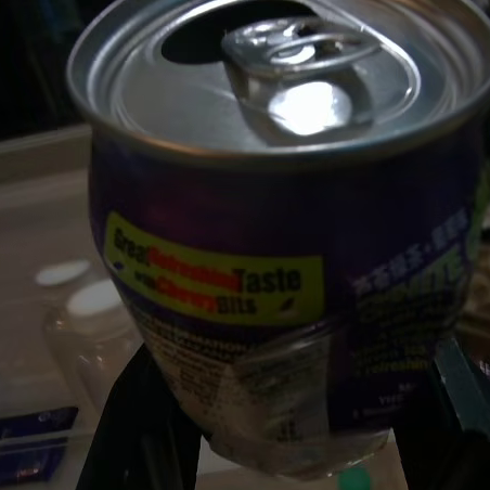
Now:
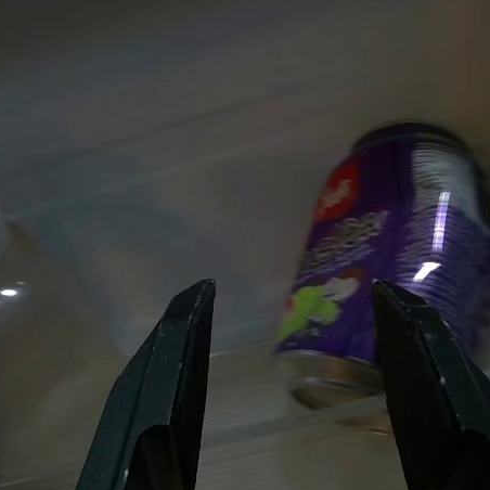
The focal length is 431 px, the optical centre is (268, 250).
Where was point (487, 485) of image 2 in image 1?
on the gripper
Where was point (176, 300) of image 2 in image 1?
on the gripper
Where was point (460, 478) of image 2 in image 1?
on the gripper
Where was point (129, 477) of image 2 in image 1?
on the gripper
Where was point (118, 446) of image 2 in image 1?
on the gripper
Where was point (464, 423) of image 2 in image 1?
on the gripper
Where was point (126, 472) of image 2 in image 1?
on the gripper
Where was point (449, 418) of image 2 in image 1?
on the gripper
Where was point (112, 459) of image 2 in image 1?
on the gripper
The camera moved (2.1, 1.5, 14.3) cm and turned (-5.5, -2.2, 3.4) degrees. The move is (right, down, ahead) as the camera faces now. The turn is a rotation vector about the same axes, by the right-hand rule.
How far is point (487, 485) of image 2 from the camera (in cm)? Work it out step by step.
Match in image 1: it moves with the camera, so can't triangulate
Depth by eye ≈ 6.2 cm
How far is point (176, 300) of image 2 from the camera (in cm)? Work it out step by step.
Match in image 1: it moves with the camera, so can't triangulate
Depth by eye ≈ 8.9 cm
